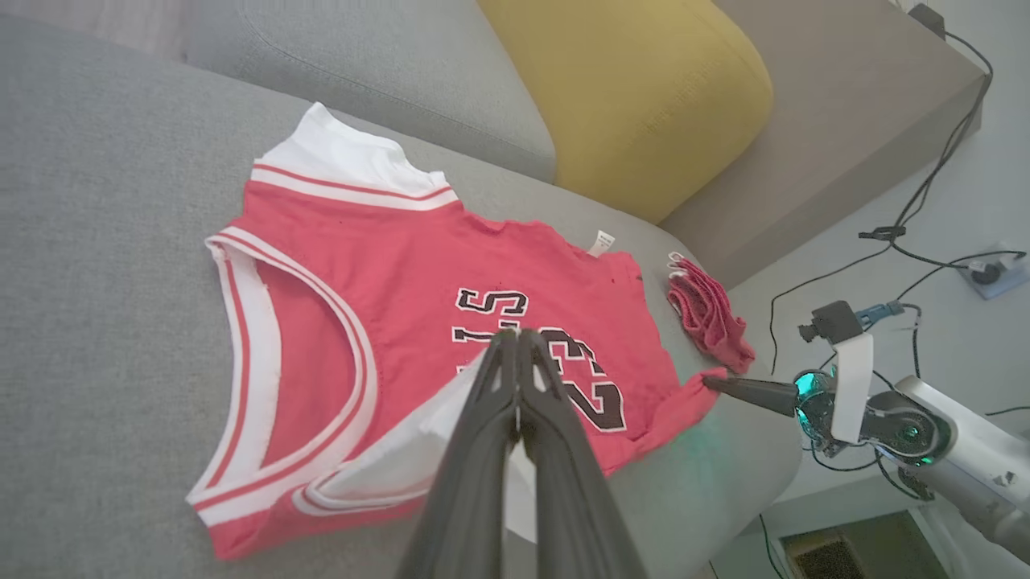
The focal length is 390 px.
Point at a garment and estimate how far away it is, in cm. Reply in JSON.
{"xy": [698, 298], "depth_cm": 54.0}
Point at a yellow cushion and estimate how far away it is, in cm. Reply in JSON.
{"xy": [641, 71], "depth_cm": 74.2}
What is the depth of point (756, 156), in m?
0.83
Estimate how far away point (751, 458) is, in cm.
50.2
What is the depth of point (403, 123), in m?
0.55
